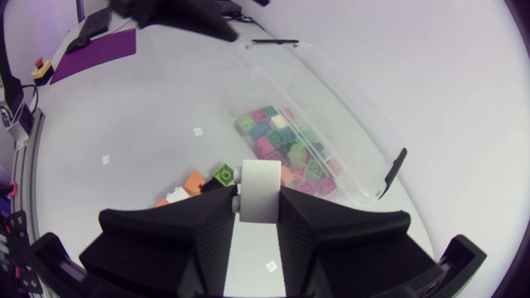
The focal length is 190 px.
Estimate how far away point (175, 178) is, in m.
0.296
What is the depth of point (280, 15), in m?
0.677
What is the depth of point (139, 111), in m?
0.351
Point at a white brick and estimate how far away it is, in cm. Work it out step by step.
Pixel: (258, 190)
Edges: (255, 222), (257, 159)
Span in the image = sqrt((257 - 255)^2 + (222 - 159)^2) = 63 px
True span ≈ 3.1 cm
Distance = focal length * true span / span in the image = 190 * 3.1 / 63 = 9.3 cm
